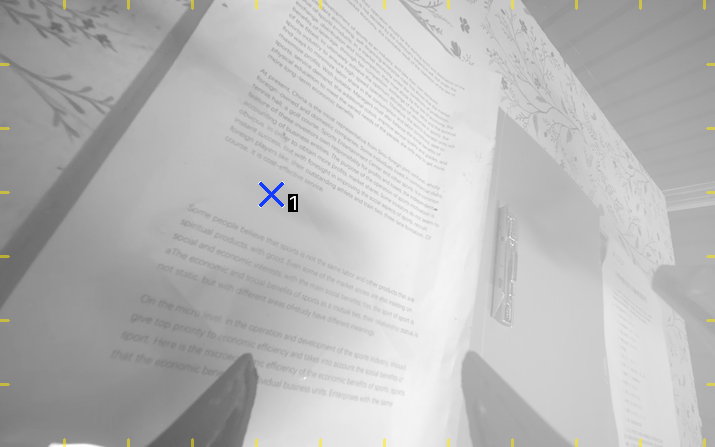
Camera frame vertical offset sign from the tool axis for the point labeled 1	up
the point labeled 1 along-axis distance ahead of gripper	6 cm
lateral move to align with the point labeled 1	4 cm left
